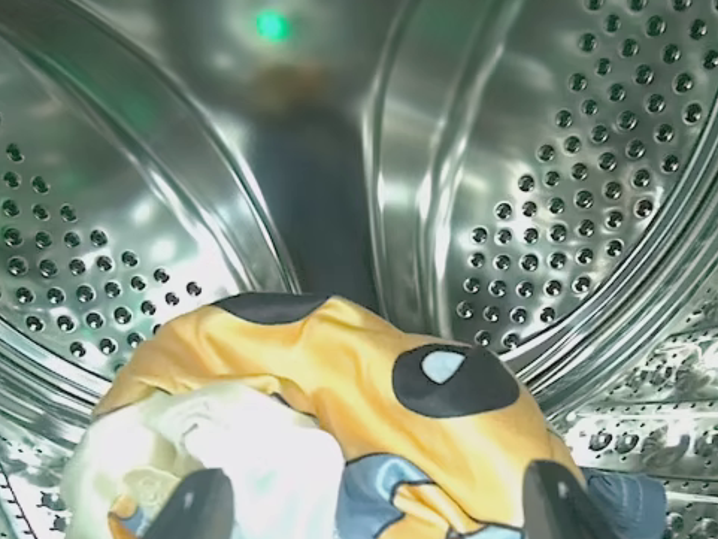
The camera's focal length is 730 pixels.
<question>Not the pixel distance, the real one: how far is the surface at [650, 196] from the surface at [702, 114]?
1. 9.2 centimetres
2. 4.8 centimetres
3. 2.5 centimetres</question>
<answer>2.</answer>
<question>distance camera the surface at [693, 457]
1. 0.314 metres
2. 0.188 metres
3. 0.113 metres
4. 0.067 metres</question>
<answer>1.</answer>
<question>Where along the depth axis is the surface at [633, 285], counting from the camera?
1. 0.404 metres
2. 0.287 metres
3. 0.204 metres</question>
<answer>1.</answer>
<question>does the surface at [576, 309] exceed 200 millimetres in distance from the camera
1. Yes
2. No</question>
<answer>1.</answer>
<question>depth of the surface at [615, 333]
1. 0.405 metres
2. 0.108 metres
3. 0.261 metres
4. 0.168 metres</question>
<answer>1.</answer>
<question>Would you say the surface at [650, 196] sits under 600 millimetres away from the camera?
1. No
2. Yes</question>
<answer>2.</answer>
